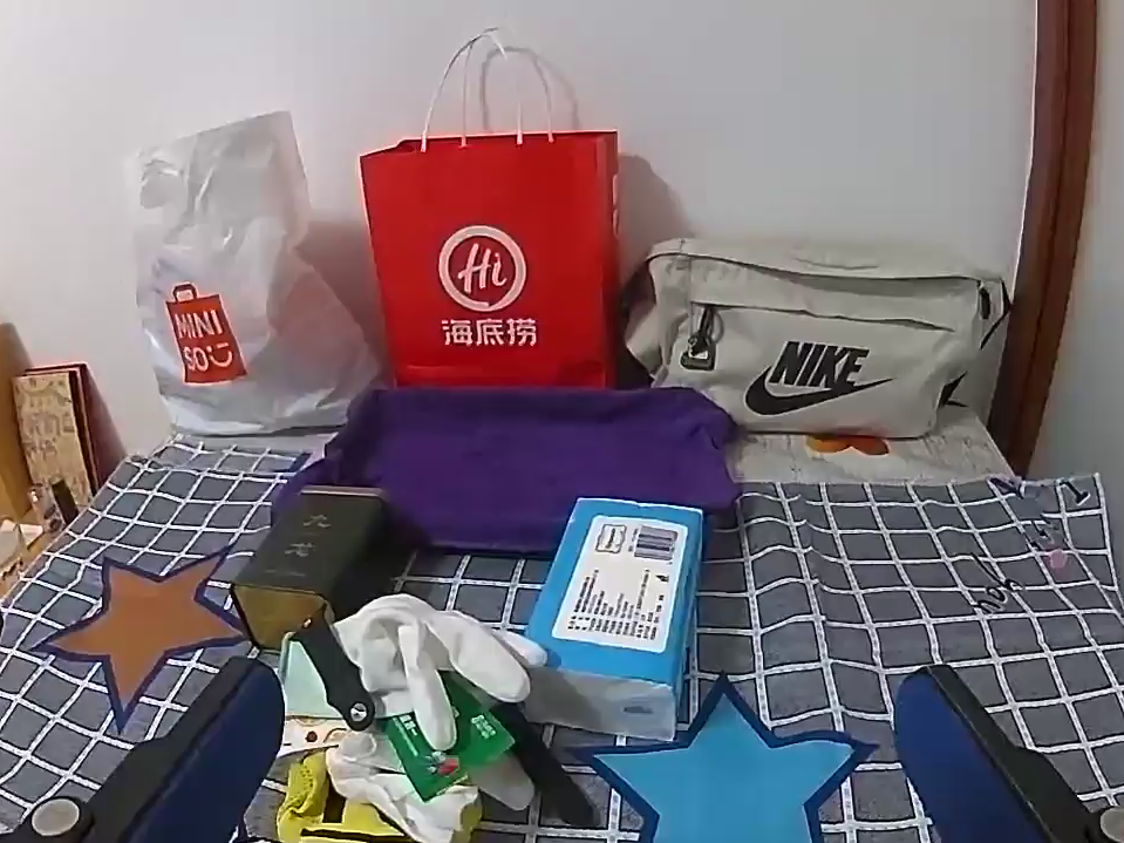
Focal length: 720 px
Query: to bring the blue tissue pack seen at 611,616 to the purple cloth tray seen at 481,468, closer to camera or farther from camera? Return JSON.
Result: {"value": "farther"}
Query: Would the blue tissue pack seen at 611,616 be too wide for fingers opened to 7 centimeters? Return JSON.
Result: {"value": true}
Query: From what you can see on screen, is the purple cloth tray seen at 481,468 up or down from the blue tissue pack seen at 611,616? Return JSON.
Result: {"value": "up"}
